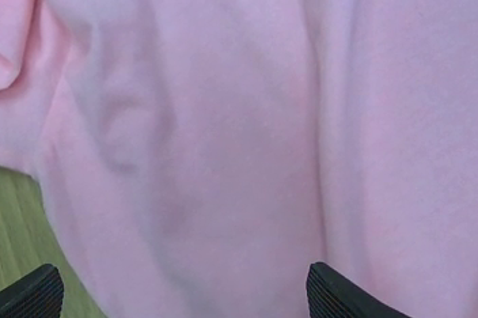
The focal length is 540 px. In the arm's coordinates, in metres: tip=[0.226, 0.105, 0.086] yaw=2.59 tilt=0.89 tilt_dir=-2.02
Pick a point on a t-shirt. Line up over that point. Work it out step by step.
T-shirt: pixel (250, 80)
Going straight down, the gripper lands at: (211, 256)
Error right in the picture ≈ 0.017 m
Error up in the picture ≈ 0.072 m
Picture right, in the arm's axes = (cos(yaw), sin(yaw)) = (cos(2.59), sin(2.59)) = (-0.852, 0.524)
Picture up, in the arm's axes = (-sin(yaw), cos(yaw)) = (-0.524, -0.852)
Move = error right * picture right + error up * picture up = 0.017 * (-0.852, 0.524) + 0.072 * (-0.524, -0.852) = (-0.052, -0.052) m
Goal = tip + move = (0.226, 0.105) + (-0.052, -0.052) = (0.174, 0.053) m
Length of the move = sqrt((-0.052)^2 + (-0.052)^2) = 0.074 m
Lined up already (within 0.02 m)? 0.074 >= 0.02, so no
